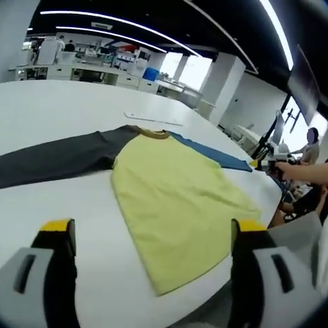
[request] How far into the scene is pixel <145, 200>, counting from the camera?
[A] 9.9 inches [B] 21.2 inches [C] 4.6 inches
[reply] A
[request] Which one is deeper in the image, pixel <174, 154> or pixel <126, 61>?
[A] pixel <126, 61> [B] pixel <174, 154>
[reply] A
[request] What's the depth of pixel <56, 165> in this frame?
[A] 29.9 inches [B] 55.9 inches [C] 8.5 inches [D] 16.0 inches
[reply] C
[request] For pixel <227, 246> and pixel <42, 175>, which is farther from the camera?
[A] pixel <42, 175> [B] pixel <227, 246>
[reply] B
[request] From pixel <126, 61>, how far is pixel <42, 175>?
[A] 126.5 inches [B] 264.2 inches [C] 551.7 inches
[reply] B
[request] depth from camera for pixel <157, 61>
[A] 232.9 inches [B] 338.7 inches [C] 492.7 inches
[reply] A
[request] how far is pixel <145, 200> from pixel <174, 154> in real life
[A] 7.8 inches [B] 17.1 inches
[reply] A
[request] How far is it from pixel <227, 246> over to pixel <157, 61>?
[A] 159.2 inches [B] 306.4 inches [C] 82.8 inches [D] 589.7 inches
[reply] B
